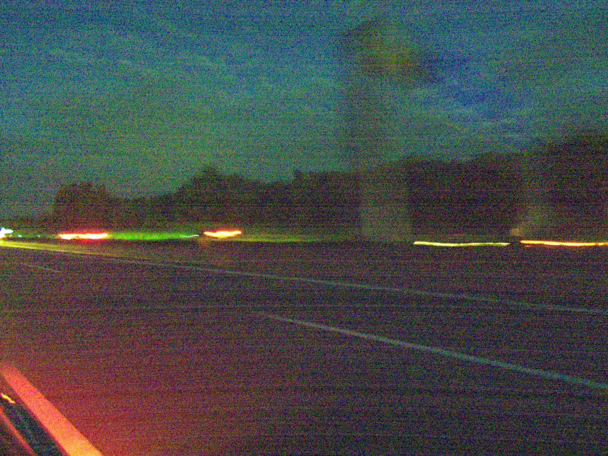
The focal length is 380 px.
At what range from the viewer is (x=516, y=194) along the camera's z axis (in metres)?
31.1

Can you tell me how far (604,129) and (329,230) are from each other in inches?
1029

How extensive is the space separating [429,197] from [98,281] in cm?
3603

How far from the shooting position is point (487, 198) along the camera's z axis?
109 ft

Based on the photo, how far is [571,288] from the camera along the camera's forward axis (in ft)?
24.5

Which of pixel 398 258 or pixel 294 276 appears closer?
pixel 398 258

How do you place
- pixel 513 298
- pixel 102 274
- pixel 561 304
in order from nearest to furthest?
pixel 561 304, pixel 513 298, pixel 102 274

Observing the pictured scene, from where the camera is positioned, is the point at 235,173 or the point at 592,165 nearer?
the point at 592,165

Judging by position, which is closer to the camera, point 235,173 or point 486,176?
point 486,176

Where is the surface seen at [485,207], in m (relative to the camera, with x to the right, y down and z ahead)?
(15.42, -1.72, 31.65)

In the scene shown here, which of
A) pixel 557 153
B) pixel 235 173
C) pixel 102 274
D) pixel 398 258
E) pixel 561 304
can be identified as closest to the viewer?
pixel 561 304

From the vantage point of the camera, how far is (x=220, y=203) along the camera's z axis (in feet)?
194

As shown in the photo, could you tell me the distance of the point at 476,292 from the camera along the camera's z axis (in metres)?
8.39

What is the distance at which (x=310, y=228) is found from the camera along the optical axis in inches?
1778

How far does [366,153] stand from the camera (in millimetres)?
11920

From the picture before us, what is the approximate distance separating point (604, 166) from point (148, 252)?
32.9 metres

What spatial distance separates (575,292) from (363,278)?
516 centimetres

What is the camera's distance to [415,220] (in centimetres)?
3679

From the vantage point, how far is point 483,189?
31.4 m

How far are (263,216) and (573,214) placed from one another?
38.1 metres

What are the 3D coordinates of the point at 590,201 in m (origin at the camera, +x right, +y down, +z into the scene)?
(21.48, -1.96, 27.52)

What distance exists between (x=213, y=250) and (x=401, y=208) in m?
25.0

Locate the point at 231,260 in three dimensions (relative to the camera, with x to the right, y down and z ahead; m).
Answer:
(-2.92, 1.29, 15.51)
